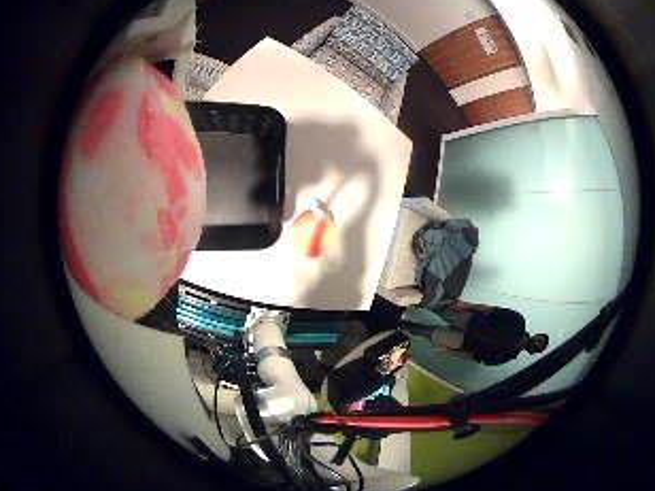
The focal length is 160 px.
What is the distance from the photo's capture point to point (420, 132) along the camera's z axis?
172.2cm

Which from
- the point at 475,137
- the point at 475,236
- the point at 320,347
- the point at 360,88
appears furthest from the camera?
the point at 475,137

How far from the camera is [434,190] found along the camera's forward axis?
6.672 feet

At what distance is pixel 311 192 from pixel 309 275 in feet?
0.84

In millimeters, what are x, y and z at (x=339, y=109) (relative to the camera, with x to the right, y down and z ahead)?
(29, -465, 421)

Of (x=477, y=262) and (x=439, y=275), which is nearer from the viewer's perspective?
(x=439, y=275)

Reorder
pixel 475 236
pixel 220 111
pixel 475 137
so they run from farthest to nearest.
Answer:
pixel 475 137, pixel 475 236, pixel 220 111

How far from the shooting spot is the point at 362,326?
5.675ft

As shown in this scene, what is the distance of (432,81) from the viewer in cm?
176.5

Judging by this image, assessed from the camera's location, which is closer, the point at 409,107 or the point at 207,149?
the point at 207,149

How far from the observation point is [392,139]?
542mm

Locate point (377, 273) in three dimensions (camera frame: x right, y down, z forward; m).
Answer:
(0.199, 0.118, 0.636)

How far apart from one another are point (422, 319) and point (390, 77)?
261.0 cm

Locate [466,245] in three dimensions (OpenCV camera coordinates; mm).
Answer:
(1169, 68, 1062)

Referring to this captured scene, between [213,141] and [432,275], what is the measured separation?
157.5 centimetres

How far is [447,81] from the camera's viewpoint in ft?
5.87

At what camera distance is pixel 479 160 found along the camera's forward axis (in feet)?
4.48

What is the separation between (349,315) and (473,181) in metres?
2.32

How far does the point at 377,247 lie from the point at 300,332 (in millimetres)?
439

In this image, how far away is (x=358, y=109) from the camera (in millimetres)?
448

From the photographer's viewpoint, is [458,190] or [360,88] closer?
[360,88]

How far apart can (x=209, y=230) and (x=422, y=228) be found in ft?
4.64

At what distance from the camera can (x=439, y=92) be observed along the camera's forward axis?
6.193 feet
